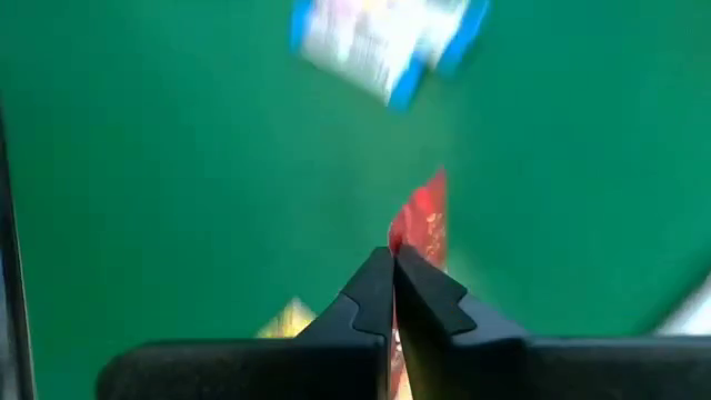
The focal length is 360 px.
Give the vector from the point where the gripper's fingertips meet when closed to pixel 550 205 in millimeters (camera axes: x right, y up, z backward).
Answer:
(92, 16, -87)

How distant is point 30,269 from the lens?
310 millimetres

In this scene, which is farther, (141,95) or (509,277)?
(141,95)

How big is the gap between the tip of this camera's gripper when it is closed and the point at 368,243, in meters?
0.115

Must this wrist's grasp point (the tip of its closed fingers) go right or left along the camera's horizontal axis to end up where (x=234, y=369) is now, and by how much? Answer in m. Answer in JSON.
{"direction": "left", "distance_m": 0.023}

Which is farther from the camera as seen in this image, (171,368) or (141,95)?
(141,95)

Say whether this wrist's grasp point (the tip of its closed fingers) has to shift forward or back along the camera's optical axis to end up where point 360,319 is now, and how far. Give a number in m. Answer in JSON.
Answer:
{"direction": "back", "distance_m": 0.047}

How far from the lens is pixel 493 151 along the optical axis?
20.4 centimetres

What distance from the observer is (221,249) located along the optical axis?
254mm

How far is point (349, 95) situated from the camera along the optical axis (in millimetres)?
230

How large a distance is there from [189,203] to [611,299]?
10.74 inches

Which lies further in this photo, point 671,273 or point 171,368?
point 671,273

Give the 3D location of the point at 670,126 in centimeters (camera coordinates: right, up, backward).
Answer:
(15.7, 3.8, -18.1)

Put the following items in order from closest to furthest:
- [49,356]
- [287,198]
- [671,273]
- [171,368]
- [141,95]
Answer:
[171,368] → [671,273] → [287,198] → [141,95] → [49,356]

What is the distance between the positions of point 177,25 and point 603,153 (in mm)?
300

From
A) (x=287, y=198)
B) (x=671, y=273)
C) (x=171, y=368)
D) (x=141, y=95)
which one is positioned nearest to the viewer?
(x=171, y=368)

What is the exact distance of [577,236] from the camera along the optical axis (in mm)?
192

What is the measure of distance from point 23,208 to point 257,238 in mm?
237

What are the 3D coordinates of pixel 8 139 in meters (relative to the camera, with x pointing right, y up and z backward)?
(-0.319, 0.055, -0.322)

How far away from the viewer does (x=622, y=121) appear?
0.613 feet

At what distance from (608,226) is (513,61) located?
0.338 ft

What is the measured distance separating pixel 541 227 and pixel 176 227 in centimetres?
24.6

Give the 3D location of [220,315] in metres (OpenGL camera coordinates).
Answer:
(-0.100, -0.081, -0.253)

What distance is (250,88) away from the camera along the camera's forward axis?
25.0 centimetres

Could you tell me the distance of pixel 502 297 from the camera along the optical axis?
201 mm

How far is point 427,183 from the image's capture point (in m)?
0.214

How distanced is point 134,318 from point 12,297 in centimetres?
13.5
